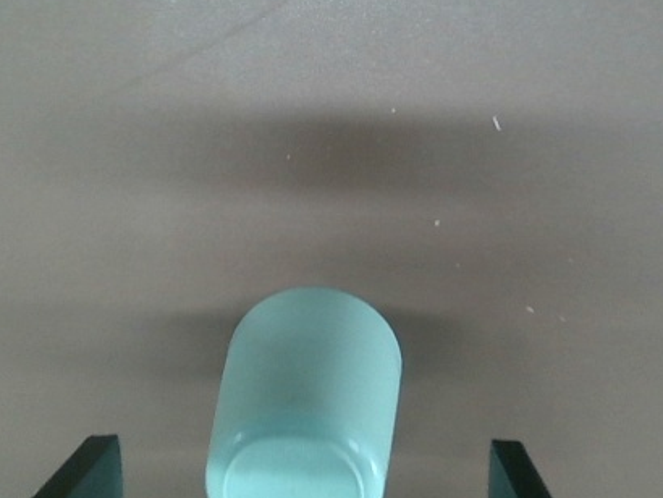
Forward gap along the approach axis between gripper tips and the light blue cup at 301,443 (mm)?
20 millimetres

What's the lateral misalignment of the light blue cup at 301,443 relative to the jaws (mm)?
left 4 millimetres

